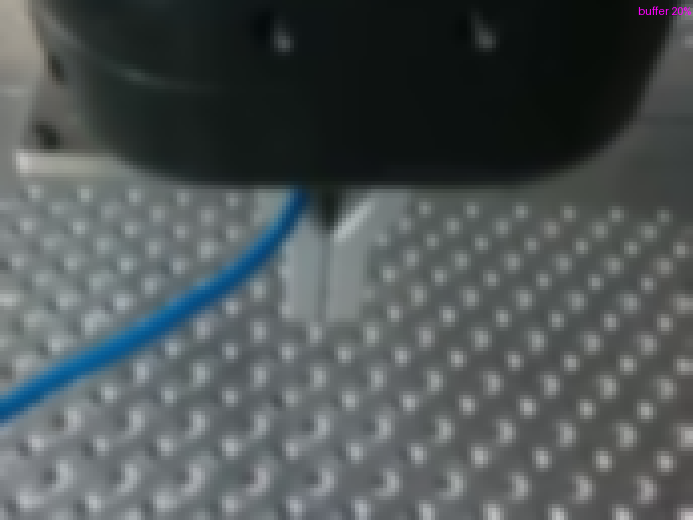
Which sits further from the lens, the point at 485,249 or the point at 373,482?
The point at 485,249

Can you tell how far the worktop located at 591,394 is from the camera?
0.323 m

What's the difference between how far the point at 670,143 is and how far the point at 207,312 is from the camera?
0.109 m

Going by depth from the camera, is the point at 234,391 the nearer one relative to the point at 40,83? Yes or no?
Yes

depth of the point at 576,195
0.399 m

